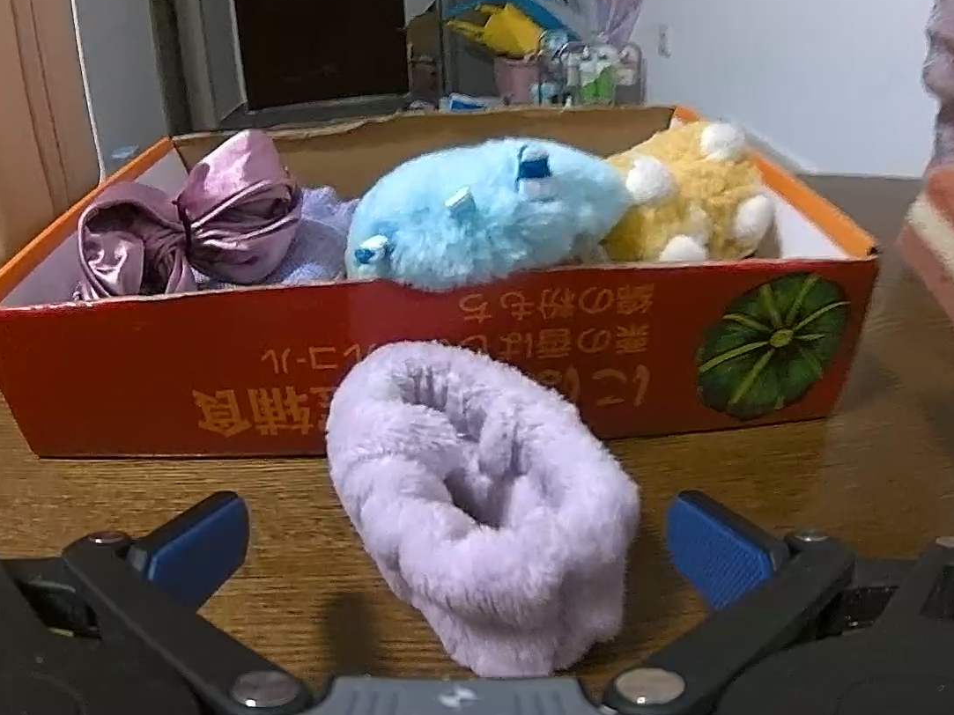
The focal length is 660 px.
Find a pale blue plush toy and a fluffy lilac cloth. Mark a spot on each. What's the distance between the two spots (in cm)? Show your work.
Pale blue plush toy: at (490, 210), depth ~ 16.8 cm
Fluffy lilac cloth: at (475, 484), depth ~ 16.0 cm
Offset across the image ~ 6.9 cm
Depth offset = 16.8 - 16.0 = 0.8 cm
Distance = sqrt(offset across the image**2 + depth offset**2) = sqrt(6.9**2 + 0.8**2) = 6.9 cm
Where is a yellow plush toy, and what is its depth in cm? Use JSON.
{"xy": [695, 186], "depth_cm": 23.1}
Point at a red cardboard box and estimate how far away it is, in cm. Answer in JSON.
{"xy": [656, 349], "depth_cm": 20.5}
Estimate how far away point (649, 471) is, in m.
0.21
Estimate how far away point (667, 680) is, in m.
0.06
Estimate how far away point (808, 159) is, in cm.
100.3
